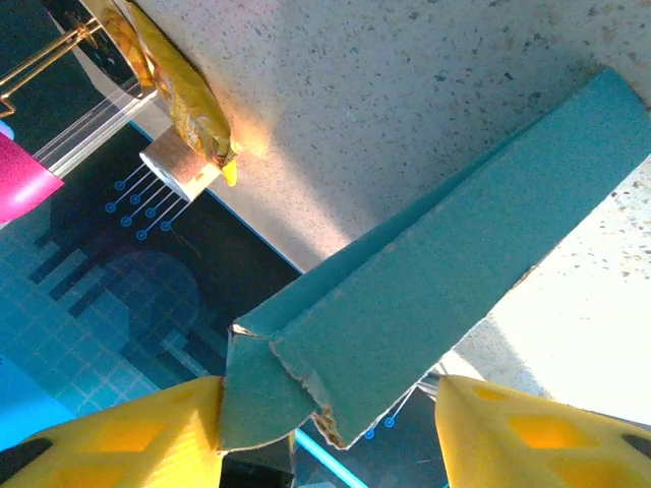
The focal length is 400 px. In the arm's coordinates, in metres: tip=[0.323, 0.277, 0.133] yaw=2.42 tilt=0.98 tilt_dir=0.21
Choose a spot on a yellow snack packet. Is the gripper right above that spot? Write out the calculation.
Yellow snack packet: at (199, 121)
Spot straight below the gripper: (332, 395)
Error right in the image ≈ -0.218 m
Error up in the image ≈ -0.156 m, ignoring height (the point only appears above the landing spot because of the viewpoint)
Image right, in the arm's axes = (cos(yaw), sin(yaw)) = (cos(2.42), sin(2.42)) = (-0.751, 0.661)
Image up, in the arm's axes = (-sin(yaw), cos(yaw)) = (-0.661, -0.751)
Move = error right × image right + error up × image up = -0.218 × (-0.751, 0.661) + (-0.156) × (-0.661, -0.751) = (0.267, -0.027) m
New position = tip + move = (0.323, 0.277) + (0.267, -0.027) = (0.590, 0.250) m
Distance to move = √(0.267² + (-0.027)²) = 0.268 m
Lined up (within 0.02 m)? 0.268 ≥ 0.02, so no
